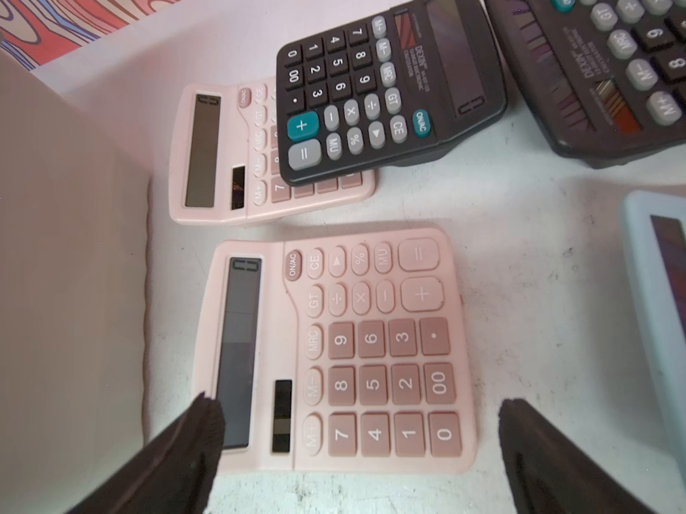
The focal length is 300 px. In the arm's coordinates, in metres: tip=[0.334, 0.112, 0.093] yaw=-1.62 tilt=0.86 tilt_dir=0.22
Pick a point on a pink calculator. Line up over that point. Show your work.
Pink calculator: pixel (359, 349)
Where the gripper would land: (407, 396)
Gap right in the picture ≈ -0.025 m
Gap up in the picture ≈ 0.022 m
Picture right, in the arm's axes = (cos(yaw), sin(yaw)) = (cos(-1.62), sin(-1.62)) = (-0.049, -0.999)
Picture up, in the arm's axes = (-sin(yaw), cos(yaw)) = (0.999, -0.049)
Move = gap right × picture right + gap up × picture up = -0.025 × (-0.049, -0.999) + 0.022 × (0.999, -0.049) = (0.023, 0.024) m
Goal = tip + move = (0.334, 0.112) + (0.023, 0.024) = (0.357, 0.136) m
Distance to move = √(0.023² + 0.024²) = 0.033 m
Lined up before moving (within 0.02 m)? 0.033 ≥ 0.02, so no
